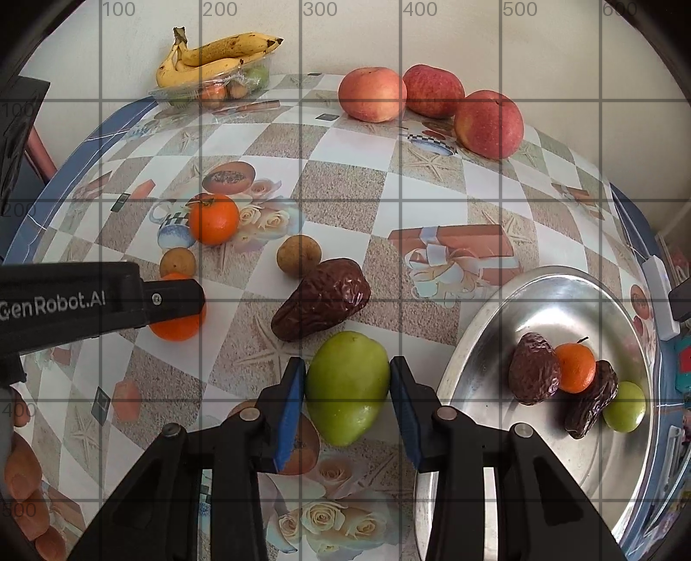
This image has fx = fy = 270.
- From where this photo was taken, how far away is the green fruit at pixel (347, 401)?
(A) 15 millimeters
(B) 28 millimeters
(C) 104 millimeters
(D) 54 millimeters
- C
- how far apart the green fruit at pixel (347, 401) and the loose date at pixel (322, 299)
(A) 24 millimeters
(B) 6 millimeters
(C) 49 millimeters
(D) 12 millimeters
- C
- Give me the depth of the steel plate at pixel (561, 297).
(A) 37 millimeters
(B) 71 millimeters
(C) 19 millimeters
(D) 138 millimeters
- D
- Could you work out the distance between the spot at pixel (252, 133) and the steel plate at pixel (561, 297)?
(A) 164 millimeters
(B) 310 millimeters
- B
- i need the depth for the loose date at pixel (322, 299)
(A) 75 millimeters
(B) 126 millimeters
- B
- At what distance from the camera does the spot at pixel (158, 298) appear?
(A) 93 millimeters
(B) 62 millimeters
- A
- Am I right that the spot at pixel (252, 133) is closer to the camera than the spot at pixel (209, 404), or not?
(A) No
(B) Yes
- A
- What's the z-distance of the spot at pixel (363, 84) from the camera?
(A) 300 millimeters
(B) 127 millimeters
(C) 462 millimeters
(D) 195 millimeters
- D
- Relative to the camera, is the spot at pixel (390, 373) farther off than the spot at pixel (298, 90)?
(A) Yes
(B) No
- B
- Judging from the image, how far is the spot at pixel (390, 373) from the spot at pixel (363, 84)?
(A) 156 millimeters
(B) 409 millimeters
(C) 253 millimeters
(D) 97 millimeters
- C
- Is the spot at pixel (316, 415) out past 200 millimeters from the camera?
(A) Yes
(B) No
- B
